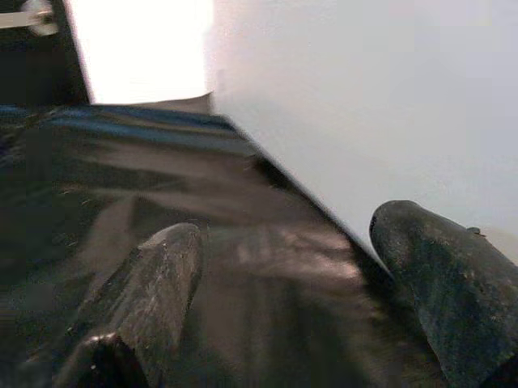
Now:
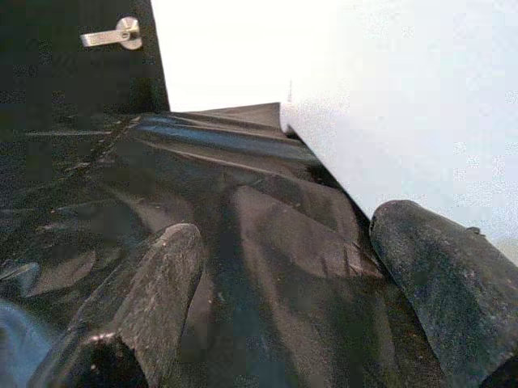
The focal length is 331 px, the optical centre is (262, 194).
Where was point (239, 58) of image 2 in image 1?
[167, 48]
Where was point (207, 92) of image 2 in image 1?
[135, 83]
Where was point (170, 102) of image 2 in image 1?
[93, 93]
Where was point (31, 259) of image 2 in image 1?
out of view
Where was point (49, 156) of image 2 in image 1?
out of view
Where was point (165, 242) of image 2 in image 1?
on the gripper
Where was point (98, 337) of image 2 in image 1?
on the gripper
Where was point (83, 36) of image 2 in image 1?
out of view
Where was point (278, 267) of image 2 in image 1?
hidden
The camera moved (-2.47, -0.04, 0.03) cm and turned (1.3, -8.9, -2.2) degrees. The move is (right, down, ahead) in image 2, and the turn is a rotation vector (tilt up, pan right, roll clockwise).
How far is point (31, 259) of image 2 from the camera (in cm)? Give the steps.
In image 1: out of view, so can't triangulate
Estimated depth ~ 23.0 cm
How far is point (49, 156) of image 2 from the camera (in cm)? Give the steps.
In image 1: out of view, so can't triangulate
Estimated depth ~ 41.5 cm
